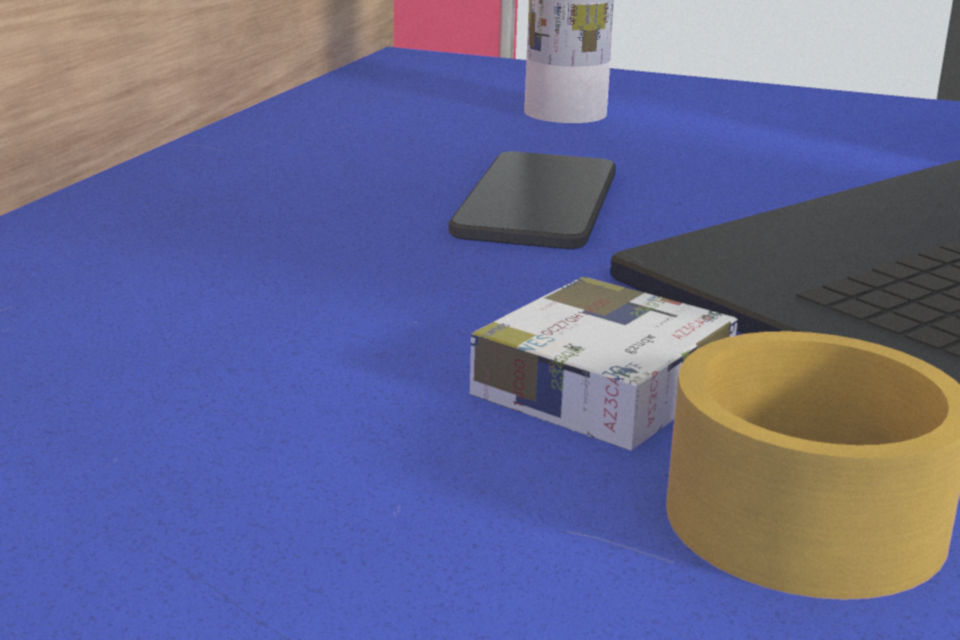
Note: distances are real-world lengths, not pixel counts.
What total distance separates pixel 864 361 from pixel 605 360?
9.2 centimetres

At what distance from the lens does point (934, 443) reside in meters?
0.38

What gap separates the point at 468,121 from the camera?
91.3 centimetres

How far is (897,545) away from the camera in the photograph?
0.38 m

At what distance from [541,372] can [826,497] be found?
0.14 metres

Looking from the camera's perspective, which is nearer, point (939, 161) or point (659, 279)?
point (659, 279)

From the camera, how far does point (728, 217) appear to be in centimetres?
72.7

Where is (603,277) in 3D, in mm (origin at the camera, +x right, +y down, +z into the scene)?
(60, -21, 634)

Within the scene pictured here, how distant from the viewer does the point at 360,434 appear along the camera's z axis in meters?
0.48

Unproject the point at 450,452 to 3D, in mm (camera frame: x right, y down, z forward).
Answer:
(-11, 48, 466)

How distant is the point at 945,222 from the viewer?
27.17 inches

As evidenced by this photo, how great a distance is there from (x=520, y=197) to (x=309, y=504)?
1.084 feet

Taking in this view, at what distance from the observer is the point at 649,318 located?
516 mm

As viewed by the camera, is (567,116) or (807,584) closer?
(807,584)

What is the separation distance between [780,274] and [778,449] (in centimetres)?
24.8

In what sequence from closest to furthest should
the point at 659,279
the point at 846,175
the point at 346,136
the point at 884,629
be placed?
the point at 884,629 < the point at 659,279 < the point at 846,175 < the point at 346,136

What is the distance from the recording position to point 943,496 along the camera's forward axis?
0.39 meters

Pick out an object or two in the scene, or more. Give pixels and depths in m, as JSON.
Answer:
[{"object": "box", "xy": [593, 359], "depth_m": 0.478}]
